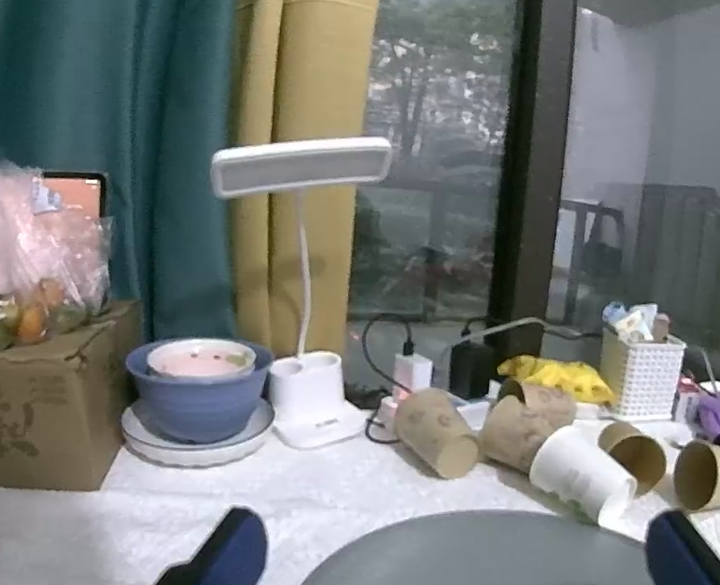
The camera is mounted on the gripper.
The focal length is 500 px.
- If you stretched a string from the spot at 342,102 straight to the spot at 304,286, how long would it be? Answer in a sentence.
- It comes to 20.8 cm.
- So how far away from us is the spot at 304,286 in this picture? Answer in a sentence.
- The spot at 304,286 sits about 54.0 cm away.
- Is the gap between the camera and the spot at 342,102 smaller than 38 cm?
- no
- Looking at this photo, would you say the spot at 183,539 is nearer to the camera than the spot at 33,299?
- yes
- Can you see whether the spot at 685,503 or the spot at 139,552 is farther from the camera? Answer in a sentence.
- The spot at 685,503 is the farther one.
